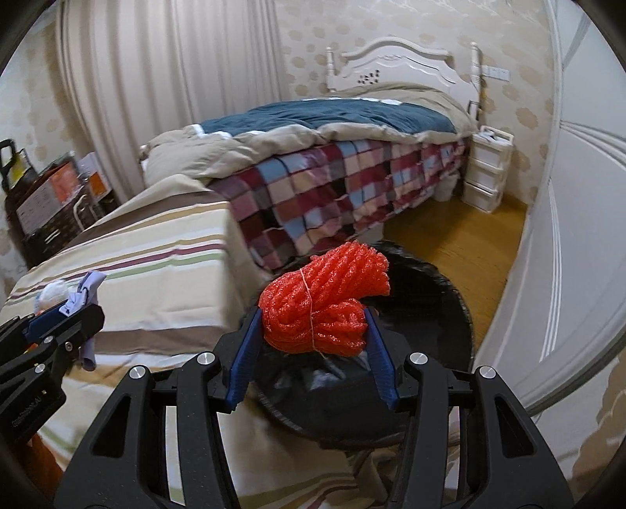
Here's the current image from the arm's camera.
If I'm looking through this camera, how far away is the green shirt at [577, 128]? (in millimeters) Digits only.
Not in this picture.
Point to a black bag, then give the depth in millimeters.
[430, 313], 305 mm
